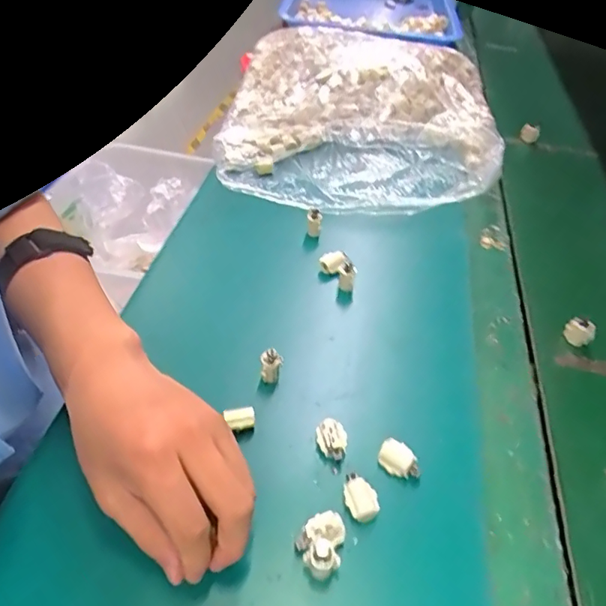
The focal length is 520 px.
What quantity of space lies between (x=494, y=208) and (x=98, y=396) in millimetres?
486

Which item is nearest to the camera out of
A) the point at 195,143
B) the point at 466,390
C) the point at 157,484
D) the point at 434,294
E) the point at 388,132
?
the point at 157,484

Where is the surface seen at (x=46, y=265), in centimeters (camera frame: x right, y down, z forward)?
(-18.0, -2.7, 36.4)

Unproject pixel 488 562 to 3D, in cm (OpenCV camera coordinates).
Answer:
(11.3, 15.8, 31.4)

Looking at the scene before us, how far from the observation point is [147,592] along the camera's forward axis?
0.307 metres

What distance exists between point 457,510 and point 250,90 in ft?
2.015

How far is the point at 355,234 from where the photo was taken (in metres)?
0.701

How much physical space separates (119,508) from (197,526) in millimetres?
55

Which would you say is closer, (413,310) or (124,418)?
(124,418)

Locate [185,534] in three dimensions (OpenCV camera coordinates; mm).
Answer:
(-59, 116, 259)

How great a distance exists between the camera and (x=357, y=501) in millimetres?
324

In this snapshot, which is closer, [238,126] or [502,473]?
[502,473]

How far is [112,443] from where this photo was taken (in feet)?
0.909

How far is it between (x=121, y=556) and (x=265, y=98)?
59.3 cm

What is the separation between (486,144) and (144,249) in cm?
86.7

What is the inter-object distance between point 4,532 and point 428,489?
0.891 feet

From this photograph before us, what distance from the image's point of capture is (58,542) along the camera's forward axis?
31.7 cm

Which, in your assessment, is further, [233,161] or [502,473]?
[233,161]

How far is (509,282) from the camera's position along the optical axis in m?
0.511

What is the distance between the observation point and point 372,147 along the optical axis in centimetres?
67.8

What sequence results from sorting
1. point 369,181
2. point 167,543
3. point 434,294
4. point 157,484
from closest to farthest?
point 157,484
point 167,543
point 434,294
point 369,181

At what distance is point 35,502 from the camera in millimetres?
328

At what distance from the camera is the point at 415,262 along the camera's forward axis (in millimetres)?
619
